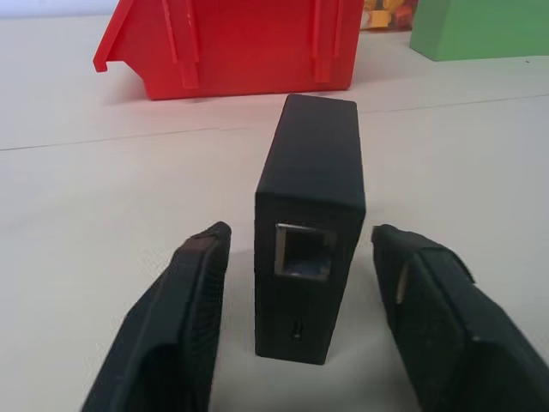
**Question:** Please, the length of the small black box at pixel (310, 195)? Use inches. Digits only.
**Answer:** 3.2

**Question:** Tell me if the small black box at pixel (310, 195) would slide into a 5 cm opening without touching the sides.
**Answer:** yes

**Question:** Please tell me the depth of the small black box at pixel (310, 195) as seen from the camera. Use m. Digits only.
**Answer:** 0.069

